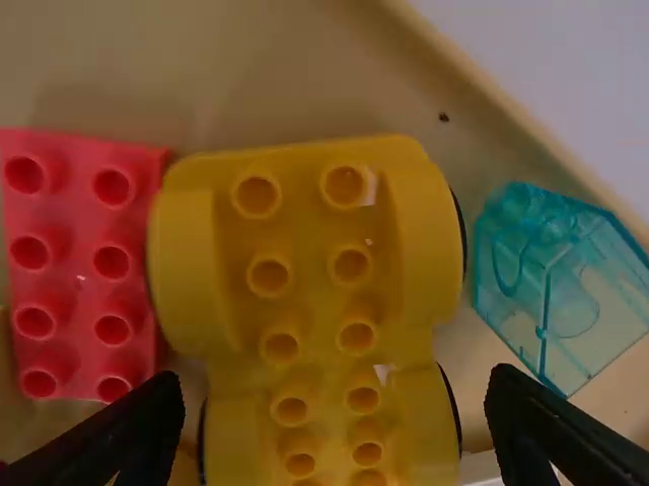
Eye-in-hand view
(1) What vertical correction in the tool frame aligns the tool tip with the red block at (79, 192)?
[A] up 4.6 cm
[B] down 4.6 cm
Solution: A
(2) How much more forward travel do the fingers need to be level with the red block?
Solution: 1.0 cm
(3) In the left-right direction, how far is the red block from the fingers?
[A] left 5.4 cm
[B] right 5.4 cm
Solution: A
